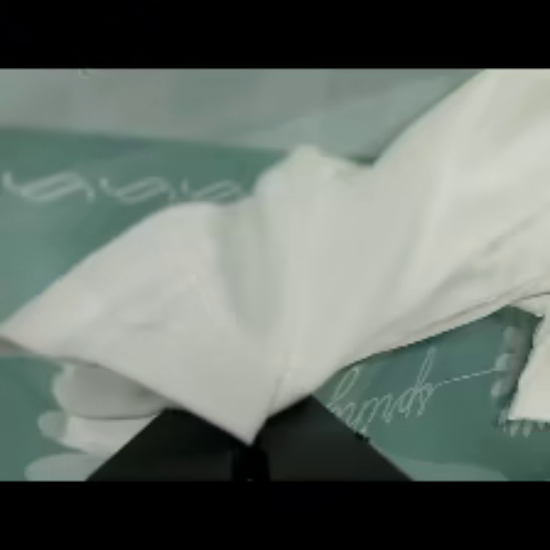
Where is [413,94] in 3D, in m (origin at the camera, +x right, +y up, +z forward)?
(0.079, 0.096, 0.296)

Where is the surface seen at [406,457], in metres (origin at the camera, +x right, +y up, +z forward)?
(0.095, -0.110, 0.373)

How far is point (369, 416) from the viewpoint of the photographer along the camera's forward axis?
0.344m

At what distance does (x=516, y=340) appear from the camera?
1.373 ft

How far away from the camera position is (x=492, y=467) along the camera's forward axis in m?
0.433

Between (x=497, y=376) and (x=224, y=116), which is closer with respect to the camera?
(x=224, y=116)

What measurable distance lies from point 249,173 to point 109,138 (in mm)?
64

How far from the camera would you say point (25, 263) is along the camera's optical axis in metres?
0.212

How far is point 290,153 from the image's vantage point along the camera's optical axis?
263 millimetres

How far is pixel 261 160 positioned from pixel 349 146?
5.2 centimetres

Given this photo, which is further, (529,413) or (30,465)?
(529,413)

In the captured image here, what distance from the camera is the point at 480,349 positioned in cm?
39.5

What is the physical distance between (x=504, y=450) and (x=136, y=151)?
0.361 meters

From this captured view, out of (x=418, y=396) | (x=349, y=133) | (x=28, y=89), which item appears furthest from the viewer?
(x=418, y=396)

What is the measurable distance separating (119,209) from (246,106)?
68mm

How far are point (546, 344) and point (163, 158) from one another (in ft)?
1.086

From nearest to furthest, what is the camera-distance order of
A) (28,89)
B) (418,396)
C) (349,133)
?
(28,89)
(349,133)
(418,396)

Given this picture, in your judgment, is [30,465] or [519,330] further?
[519,330]

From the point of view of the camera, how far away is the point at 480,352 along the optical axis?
396 mm

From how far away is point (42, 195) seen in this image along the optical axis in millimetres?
208

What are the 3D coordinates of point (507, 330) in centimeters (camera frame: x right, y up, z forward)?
(17.4, -3.2, 40.8)

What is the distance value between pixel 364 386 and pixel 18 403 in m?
0.190

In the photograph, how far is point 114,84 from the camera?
21.0 cm
